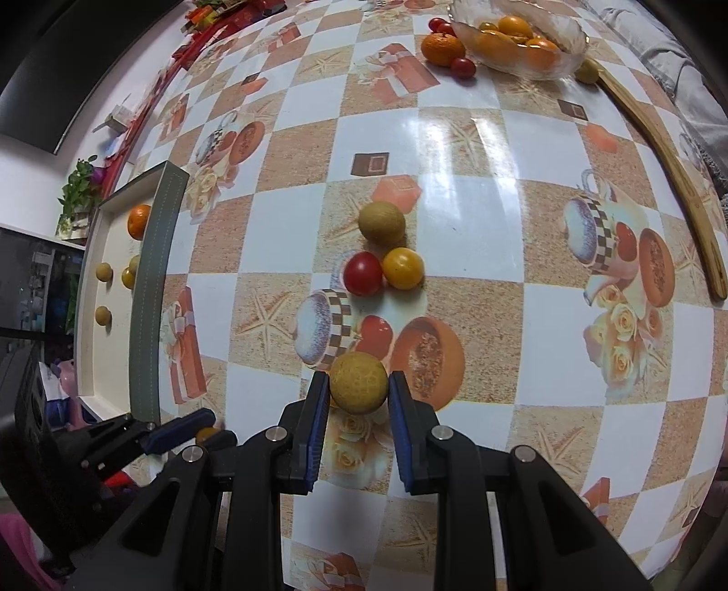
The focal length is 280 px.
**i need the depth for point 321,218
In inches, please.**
7.0

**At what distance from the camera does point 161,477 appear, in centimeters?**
5.3

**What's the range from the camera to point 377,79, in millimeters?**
180

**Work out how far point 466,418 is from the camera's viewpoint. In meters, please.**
0.136

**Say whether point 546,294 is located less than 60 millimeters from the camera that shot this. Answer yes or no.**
No.

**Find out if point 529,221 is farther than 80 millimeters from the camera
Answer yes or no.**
Yes.

